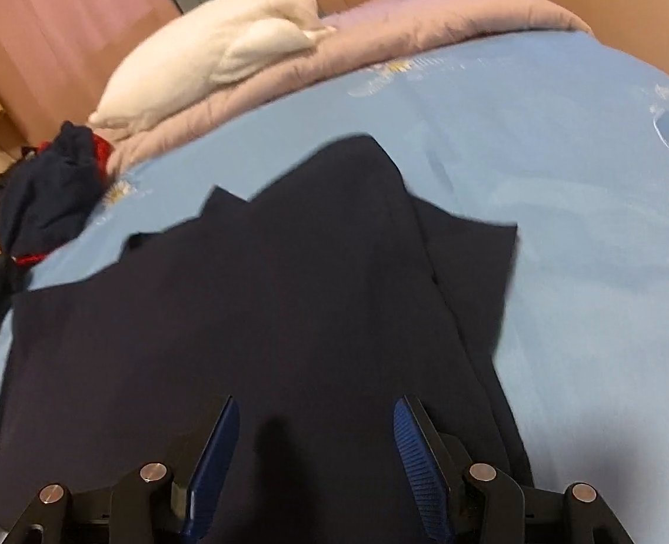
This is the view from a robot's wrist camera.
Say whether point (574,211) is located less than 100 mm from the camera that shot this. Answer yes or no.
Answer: no
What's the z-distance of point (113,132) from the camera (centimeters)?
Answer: approximately 62.1 cm
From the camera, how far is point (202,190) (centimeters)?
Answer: approximately 38.6 cm
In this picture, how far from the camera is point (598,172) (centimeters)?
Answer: approximately 18.5 cm
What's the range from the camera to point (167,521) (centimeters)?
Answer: approximately 5.9 cm
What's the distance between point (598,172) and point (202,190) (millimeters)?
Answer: approximately 373 mm
